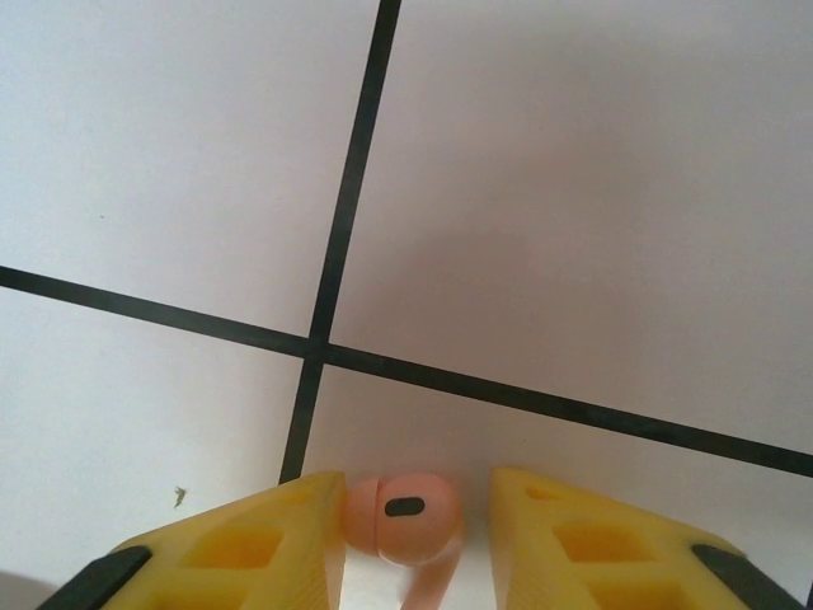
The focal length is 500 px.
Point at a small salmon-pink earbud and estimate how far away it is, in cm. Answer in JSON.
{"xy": [402, 511], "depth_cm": 8.6}
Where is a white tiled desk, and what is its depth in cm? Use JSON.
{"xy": [572, 189], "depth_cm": 9.1}
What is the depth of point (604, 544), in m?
0.071
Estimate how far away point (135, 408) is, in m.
0.099
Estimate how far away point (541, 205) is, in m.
0.091
